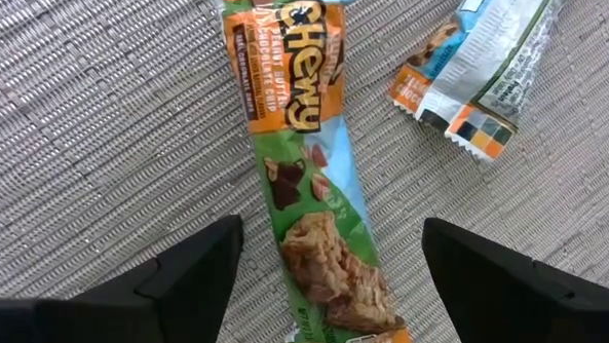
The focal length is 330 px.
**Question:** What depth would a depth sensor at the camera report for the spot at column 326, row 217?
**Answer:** 4.2 inches

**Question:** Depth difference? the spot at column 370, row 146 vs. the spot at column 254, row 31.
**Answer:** 1.4 inches

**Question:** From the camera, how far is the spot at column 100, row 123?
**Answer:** 3.9 inches

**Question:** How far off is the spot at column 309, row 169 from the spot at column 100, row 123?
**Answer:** 2.5 inches

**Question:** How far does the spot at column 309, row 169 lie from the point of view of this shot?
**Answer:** 4.0 inches

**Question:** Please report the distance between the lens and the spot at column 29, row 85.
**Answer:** 3.7 inches

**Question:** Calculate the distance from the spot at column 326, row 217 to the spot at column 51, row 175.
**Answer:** 3.3 inches

